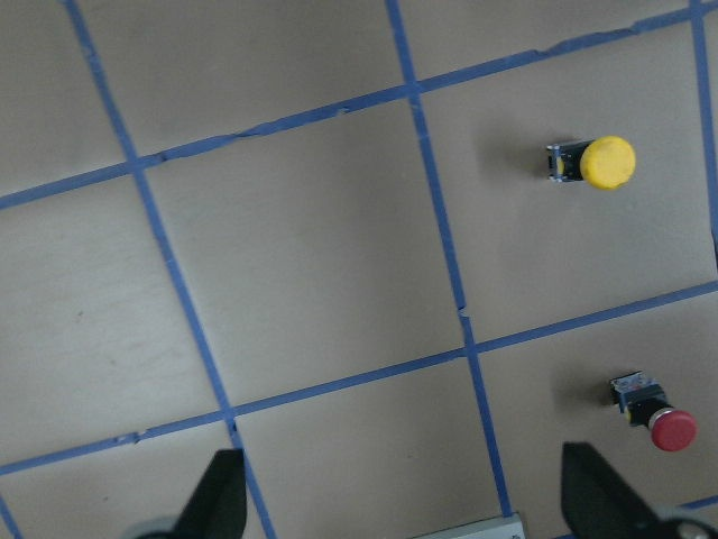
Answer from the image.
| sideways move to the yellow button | right by 16 cm |
